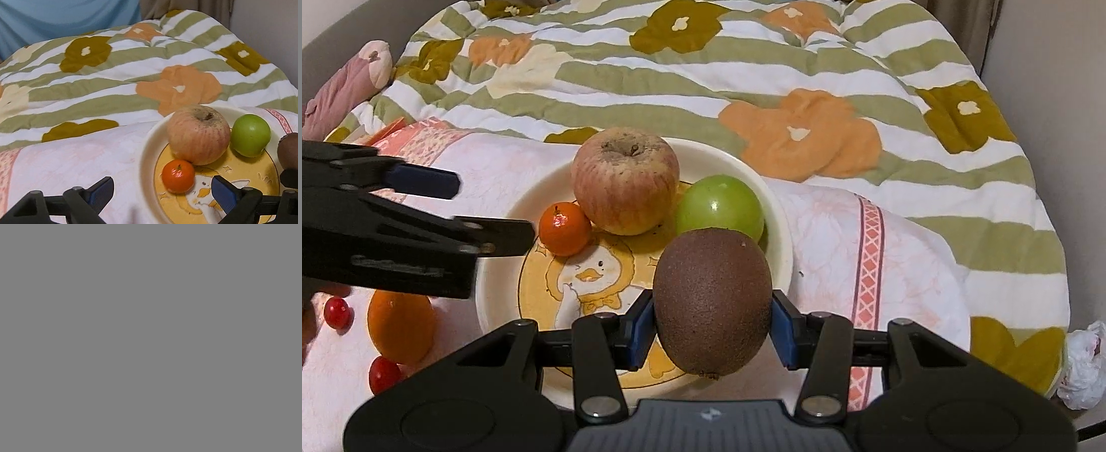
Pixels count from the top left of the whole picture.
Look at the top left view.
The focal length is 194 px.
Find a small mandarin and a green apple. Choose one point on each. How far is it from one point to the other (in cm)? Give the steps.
Small mandarin: at (178, 176), depth ≈ 20.1 cm
Green apple: at (251, 135), depth ≈ 21.4 cm
Gap across the image ≈ 9.9 cm
Depth gap = 21.4 - 20.1 = 1.3 cm
Distance = sqrt(gap across the image^2 + depth gap^2) = sqrt(9.9^2 + 1.3^2) = 10.0 cm
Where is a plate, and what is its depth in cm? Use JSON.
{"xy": [148, 147], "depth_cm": 22.7}
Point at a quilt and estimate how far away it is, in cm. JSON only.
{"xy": [114, 69], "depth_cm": 67.7}
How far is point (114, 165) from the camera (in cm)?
24.5
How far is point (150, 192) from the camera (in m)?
0.205
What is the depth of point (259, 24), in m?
0.895
